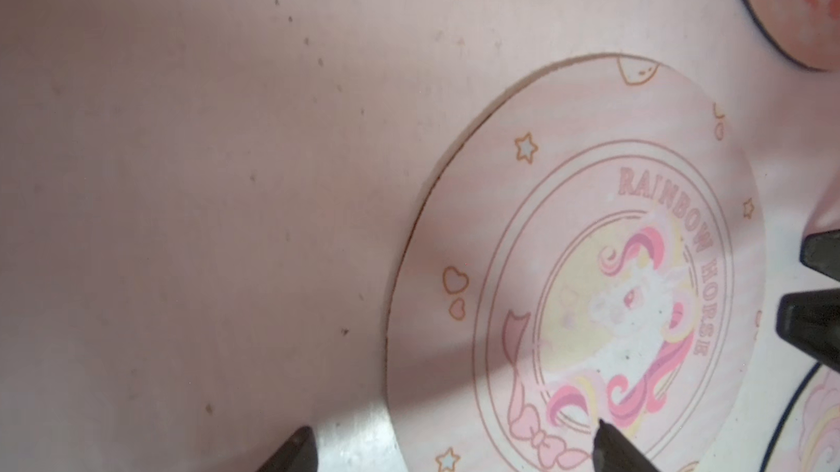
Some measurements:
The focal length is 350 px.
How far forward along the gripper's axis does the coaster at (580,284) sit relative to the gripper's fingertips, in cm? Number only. 4.4
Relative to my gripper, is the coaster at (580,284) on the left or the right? right
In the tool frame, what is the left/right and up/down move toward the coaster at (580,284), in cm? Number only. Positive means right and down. (4.7, -2.1)
